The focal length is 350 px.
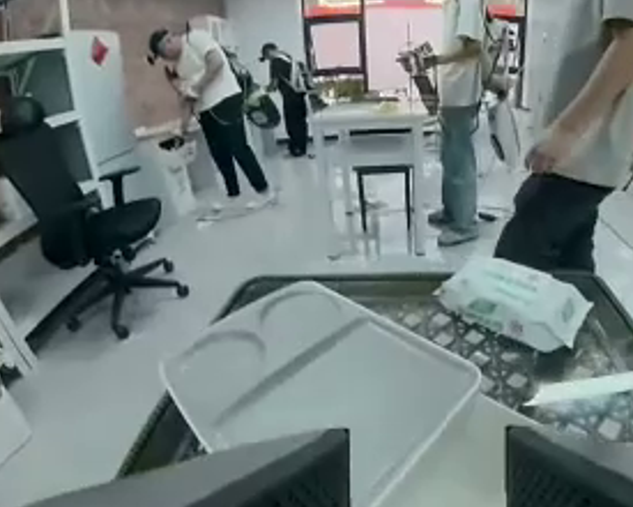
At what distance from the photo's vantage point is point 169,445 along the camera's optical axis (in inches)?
14.51

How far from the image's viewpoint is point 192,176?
3.774 meters

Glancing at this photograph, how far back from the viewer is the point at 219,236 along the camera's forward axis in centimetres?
265.5

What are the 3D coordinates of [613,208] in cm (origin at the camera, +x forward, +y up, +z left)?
(206.1, 38.6, -231.1)

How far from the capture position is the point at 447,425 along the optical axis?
234 millimetres

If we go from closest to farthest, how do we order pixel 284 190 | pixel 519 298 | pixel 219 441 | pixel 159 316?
pixel 219 441
pixel 519 298
pixel 159 316
pixel 284 190

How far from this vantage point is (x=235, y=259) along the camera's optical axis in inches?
90.13

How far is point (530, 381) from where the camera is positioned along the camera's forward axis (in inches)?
13.19

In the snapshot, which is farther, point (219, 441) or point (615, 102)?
point (615, 102)

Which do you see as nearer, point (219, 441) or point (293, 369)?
point (219, 441)

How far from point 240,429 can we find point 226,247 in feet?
7.373

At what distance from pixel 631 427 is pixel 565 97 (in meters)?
0.756

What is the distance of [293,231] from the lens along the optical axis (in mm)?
2553

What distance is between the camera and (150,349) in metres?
1.621

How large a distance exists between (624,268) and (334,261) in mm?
1707

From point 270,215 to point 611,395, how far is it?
9.044 ft

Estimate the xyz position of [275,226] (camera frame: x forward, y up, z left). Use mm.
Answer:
(2662, 195, 309)

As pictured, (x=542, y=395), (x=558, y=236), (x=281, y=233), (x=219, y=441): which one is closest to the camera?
(x=219, y=441)

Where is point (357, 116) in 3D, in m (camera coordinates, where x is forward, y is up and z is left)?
(1.669, 0.681, -0.180)

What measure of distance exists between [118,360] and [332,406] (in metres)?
1.635

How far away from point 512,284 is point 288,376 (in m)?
0.295

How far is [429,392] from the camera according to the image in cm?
26.9

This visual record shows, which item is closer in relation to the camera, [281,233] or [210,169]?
[281,233]
